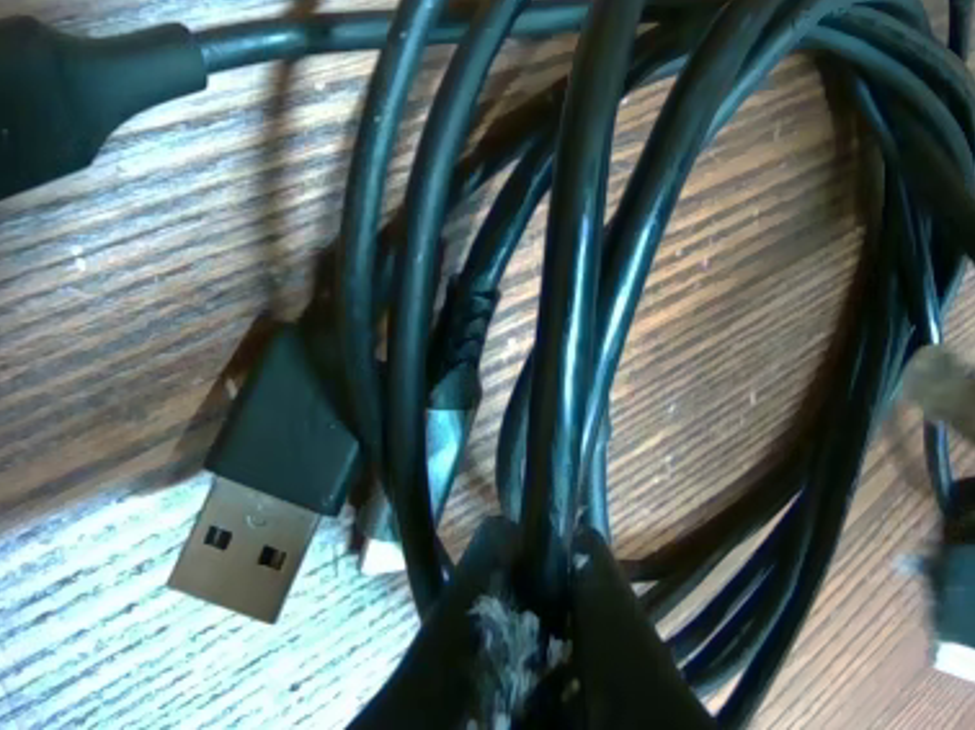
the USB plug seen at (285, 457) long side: 1 inch
